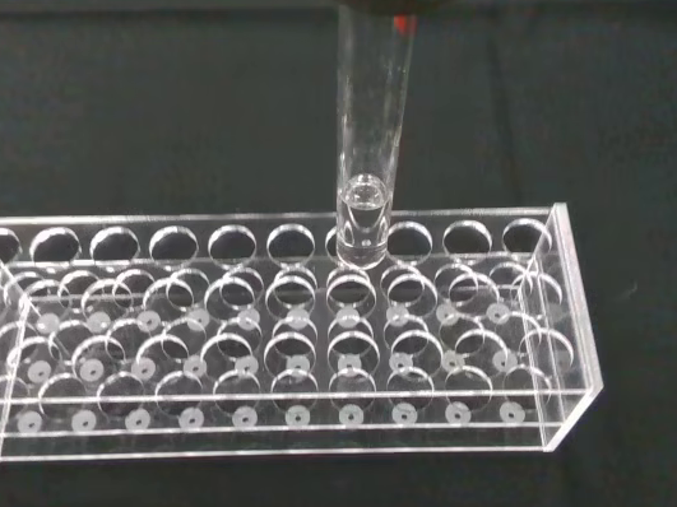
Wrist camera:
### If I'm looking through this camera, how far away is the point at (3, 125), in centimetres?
44.4 centimetres

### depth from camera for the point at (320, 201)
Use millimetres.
420 millimetres

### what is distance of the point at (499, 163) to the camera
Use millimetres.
437 millimetres

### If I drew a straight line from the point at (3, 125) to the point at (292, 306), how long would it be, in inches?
8.1 inches

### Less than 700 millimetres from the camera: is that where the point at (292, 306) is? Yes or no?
yes

